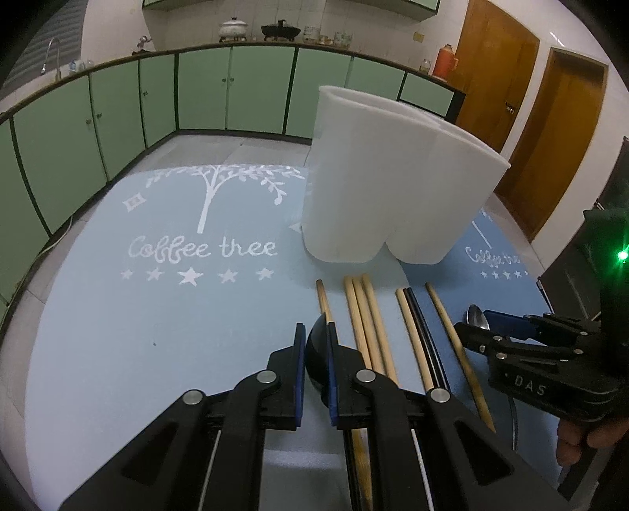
The depth of point (221, 423) is 63 mm.
Looking through the camera, point (381, 308) is about 172 mm away.
The depth of point (374, 81) is 1200 mm.
The estimated depth of point (508, 230) from the camera is 1469 mm.
